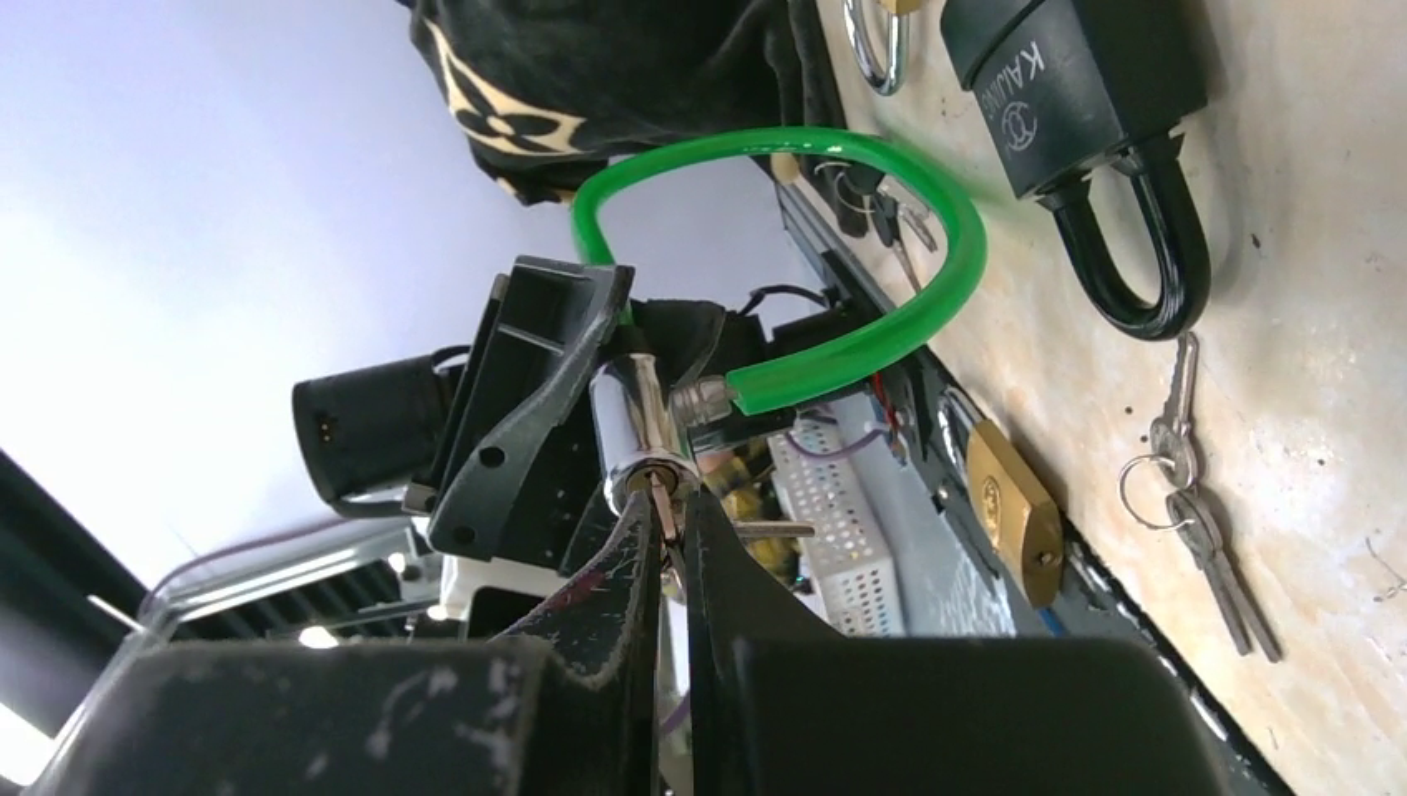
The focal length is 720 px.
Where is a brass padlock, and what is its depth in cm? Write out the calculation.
Pixel: (1012, 504)
Opposite edges: (972, 429), (1058, 587)
Size in pixels = sqrt((1058 - 972)**2 + (587 - 429)**2) = 180 px
Physical size ~ 7.1 cm
Distance = focal length * physical size / size in pixels = 720 * 7.1 / 180 = 28.4 cm
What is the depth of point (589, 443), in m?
0.25
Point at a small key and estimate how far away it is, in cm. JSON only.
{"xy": [1170, 431], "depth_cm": 17.8}
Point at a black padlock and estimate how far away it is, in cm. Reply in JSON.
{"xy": [1082, 75], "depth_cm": 13.1}
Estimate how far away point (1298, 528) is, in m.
0.15
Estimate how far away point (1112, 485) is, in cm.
22.5
